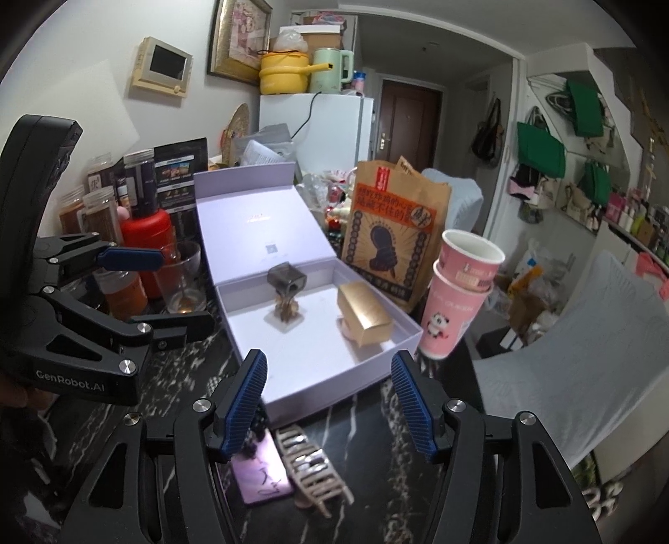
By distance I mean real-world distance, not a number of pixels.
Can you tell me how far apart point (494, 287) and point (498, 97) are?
66.92 inches

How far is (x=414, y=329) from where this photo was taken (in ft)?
1.104

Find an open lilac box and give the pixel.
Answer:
(401, 334)

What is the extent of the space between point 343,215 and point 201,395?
1.645 ft

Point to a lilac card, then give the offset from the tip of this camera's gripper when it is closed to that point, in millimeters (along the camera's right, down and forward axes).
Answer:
(261, 475), offset (-67, 147, 64)

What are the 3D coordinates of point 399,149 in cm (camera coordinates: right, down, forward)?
(105.7, -206.8, 342.7)

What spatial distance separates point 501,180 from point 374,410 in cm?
198.5

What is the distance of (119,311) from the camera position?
0.324m

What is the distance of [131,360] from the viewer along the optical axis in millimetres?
75

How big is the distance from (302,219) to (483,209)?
82.30 inches

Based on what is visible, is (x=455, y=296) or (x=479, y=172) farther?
(x=479, y=172)

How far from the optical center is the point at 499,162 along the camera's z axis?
154.2 centimetres

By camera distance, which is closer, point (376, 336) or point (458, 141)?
point (376, 336)

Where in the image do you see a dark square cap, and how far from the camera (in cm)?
(287, 281), 36.9 cm

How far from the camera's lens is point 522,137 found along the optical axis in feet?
3.831

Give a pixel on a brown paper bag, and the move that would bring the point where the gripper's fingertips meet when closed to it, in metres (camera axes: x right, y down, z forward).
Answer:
(388, 234), offset (0.095, -0.120, 0.276)

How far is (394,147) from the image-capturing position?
11.224 feet

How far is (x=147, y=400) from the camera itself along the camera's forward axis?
250mm

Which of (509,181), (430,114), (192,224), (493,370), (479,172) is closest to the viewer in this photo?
(192,224)

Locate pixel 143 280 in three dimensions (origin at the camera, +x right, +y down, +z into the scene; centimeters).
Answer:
(-34.1, -0.9, 38.1)

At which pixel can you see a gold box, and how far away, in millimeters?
(365,319), 330 millimeters

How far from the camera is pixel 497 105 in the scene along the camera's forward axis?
4.741 feet
